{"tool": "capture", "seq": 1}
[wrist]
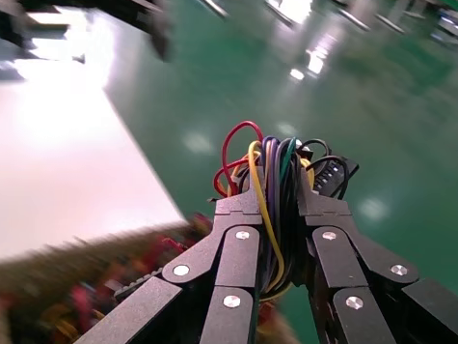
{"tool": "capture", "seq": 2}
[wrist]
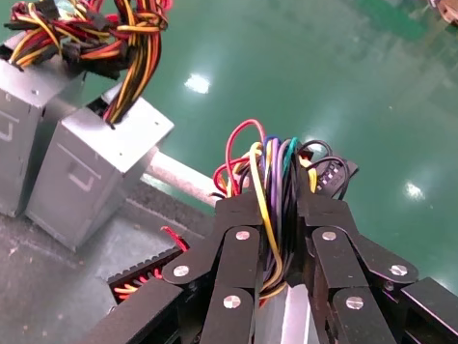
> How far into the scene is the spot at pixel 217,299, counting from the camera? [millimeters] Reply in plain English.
Looks like 90 millimetres.
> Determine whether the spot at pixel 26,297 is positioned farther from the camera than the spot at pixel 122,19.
Yes
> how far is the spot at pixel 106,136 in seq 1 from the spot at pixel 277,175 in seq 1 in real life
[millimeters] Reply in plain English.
It's about 921 millimetres.
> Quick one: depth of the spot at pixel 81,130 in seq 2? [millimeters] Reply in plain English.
The depth is 345 millimetres.
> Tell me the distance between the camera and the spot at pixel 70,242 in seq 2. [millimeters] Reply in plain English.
Looks like 426 millimetres.
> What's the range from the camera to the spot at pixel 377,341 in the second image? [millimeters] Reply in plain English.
75 millimetres, roughly.
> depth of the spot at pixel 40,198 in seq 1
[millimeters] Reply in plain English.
I'd estimate 819 millimetres.
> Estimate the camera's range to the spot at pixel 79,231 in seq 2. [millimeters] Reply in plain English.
Estimated at 409 millimetres.
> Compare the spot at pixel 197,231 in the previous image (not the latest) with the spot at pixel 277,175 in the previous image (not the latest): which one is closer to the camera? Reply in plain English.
I'd say the spot at pixel 277,175 in the previous image (not the latest).
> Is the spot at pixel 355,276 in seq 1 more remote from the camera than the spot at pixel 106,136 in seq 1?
No
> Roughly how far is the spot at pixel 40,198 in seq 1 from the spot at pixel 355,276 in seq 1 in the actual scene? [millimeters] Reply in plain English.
Looks like 824 millimetres.
